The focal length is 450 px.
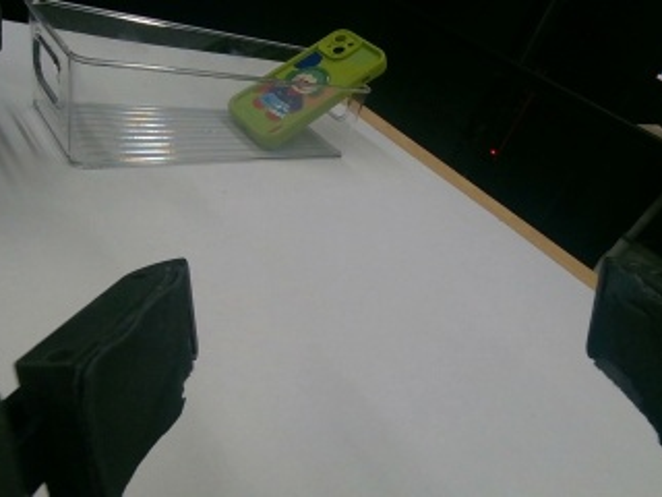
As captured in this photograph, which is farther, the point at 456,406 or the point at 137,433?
the point at 456,406

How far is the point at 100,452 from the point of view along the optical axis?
6.3 centimetres

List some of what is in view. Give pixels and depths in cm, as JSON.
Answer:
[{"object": "phone", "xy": [309, 85], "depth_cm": 38.3}, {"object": "tray", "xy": [133, 102], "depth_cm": 30.4}]

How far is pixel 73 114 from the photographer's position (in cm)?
28.8

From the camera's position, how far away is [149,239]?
27.0 cm

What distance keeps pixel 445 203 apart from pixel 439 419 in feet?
0.89

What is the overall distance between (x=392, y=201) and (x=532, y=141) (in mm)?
1607

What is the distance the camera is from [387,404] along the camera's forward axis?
0.762ft

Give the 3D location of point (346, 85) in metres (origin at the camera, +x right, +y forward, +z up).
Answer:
(0.015, 0.422, 0.153)

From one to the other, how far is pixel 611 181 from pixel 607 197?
0.06 metres

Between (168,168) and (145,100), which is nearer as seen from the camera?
(145,100)

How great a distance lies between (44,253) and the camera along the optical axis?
0.772ft

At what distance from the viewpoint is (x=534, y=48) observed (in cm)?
159.8

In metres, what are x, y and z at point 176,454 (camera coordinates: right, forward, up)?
(-0.060, 0.178, -0.081)

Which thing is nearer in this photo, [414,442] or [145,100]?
[414,442]

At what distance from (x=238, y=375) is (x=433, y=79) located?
65.11 inches

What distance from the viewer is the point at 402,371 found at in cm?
25.4

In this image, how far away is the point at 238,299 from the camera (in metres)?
0.26
